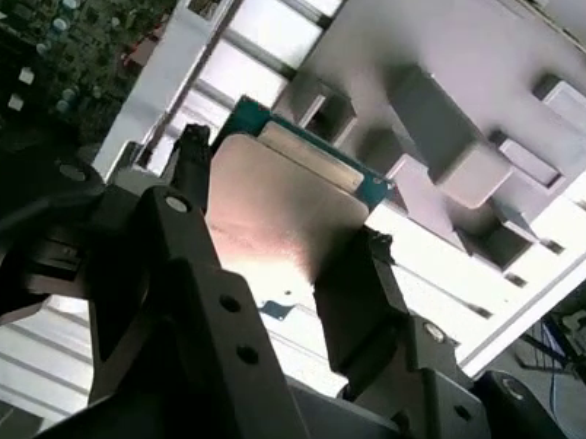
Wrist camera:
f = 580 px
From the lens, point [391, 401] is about 4.1 in away.
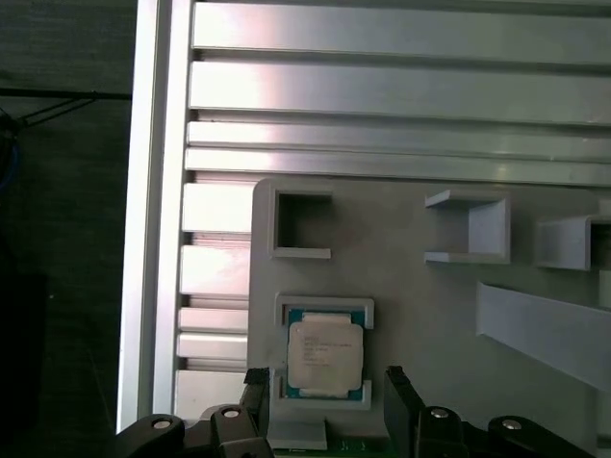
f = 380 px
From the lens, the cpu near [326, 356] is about 8.6 in away.
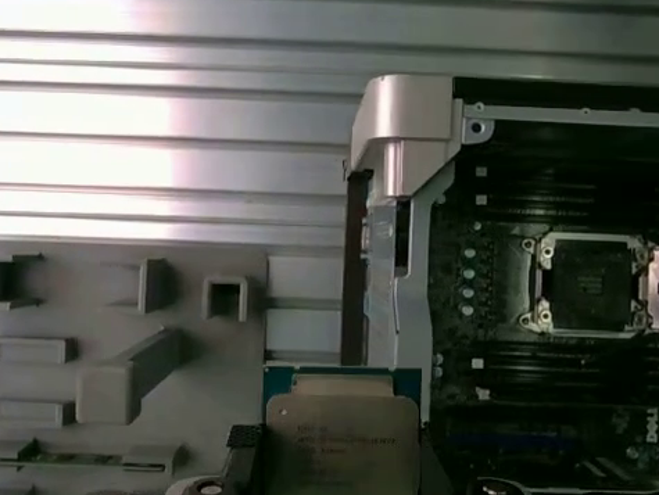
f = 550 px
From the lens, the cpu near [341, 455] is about 6.0 in away.
